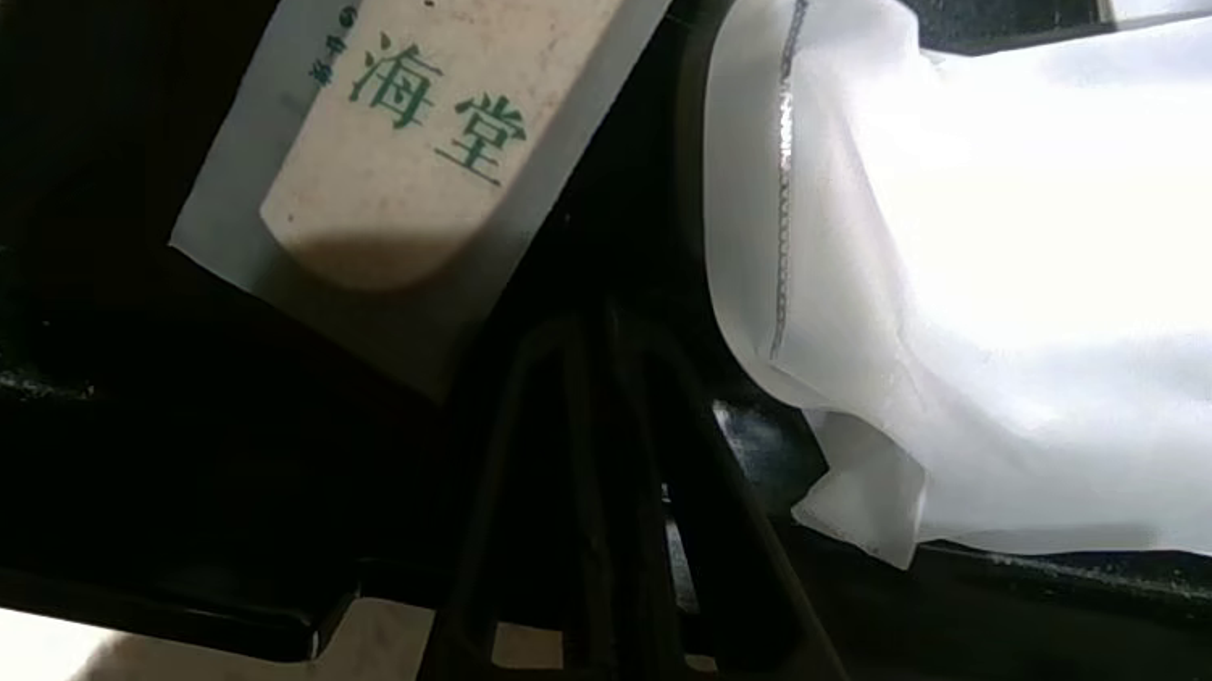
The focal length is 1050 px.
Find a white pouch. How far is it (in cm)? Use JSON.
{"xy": [1098, 259], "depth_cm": 10.2}
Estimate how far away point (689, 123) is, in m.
0.113
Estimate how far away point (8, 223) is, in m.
0.130
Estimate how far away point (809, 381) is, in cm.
10.8
